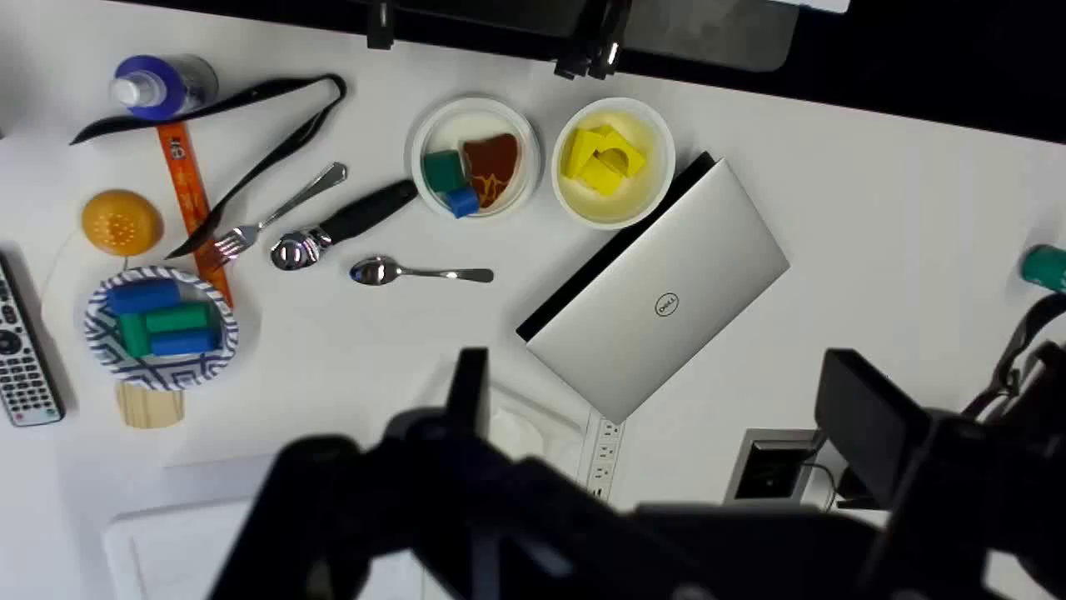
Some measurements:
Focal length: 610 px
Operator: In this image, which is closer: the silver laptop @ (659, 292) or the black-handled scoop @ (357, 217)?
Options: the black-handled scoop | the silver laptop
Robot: the black-handled scoop
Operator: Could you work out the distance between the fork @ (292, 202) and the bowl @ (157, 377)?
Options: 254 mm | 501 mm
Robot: 254 mm
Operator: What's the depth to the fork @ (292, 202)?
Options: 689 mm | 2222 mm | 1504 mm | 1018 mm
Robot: 689 mm
